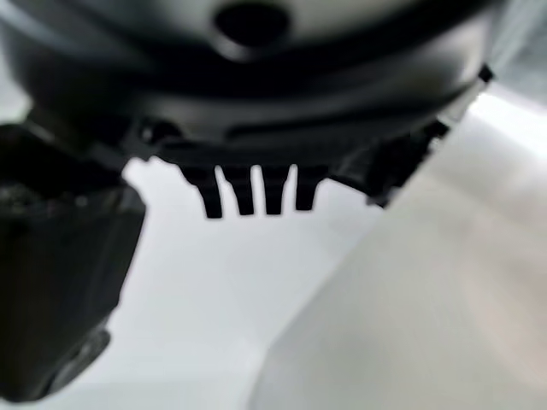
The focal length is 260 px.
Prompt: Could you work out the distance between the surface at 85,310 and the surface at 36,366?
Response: Straight line: 2.2 cm.

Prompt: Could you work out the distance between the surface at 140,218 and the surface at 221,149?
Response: Straight line: 3.7 cm.

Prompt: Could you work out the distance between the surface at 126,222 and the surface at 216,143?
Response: Straight line: 3.8 cm.

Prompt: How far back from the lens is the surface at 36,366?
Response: Roughly 7.4 cm from the viewpoint.

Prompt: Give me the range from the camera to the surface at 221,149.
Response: I'd say 6.8 cm.

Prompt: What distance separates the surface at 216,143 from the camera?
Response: The camera is 6.5 cm from the surface at 216,143.

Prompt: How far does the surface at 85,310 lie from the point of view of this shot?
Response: 7.5 cm.

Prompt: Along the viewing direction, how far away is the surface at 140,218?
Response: The depth is 8.3 cm.

